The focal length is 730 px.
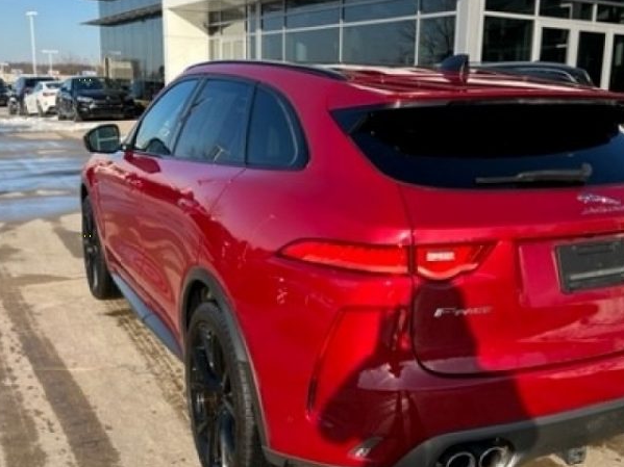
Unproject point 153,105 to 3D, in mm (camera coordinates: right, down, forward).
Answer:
(-969, -788, 4630)

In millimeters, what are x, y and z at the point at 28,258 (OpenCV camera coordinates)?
(-2666, 239, 7173)

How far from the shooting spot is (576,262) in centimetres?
240

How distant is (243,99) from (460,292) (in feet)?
5.10

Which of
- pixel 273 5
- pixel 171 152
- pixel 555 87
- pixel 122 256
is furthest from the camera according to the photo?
pixel 273 5

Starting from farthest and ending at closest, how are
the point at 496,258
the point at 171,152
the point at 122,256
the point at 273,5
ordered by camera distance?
the point at 273,5 → the point at 122,256 → the point at 171,152 → the point at 496,258

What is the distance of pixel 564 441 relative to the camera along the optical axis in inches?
95.9

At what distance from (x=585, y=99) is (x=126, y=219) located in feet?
8.95

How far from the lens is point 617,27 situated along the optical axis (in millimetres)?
15637

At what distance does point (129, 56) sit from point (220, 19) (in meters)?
13.9

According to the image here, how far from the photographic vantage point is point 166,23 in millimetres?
25794

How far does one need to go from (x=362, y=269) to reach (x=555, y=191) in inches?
29.5

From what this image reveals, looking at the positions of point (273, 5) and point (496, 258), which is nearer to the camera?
point (496, 258)

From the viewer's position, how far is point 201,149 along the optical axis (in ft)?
11.6

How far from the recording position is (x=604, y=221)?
2.42m

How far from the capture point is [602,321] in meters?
2.46

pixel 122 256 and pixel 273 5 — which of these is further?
pixel 273 5

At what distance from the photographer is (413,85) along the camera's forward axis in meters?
2.75

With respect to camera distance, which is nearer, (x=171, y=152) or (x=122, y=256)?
(x=171, y=152)

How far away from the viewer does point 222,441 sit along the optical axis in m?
3.00

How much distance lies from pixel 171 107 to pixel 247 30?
19788 millimetres

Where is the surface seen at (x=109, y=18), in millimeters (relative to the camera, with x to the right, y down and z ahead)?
(-10638, -11408, 40055)

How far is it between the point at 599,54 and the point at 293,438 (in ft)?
50.1
